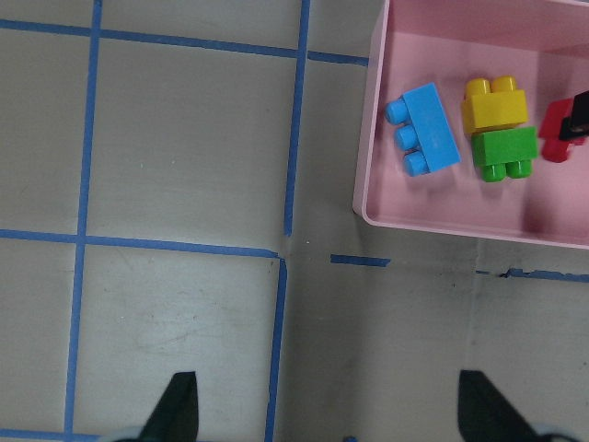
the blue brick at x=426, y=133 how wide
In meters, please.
My estimate is 0.061 meters.
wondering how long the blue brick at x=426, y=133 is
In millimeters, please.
I'd put the blue brick at x=426, y=133 at 94 millimeters.
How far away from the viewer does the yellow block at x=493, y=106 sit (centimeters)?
Approximately 48.6 centimeters.
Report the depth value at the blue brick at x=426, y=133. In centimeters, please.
About 48.5 centimeters.
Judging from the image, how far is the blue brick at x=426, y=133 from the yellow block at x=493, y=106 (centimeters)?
~8.3 centimeters
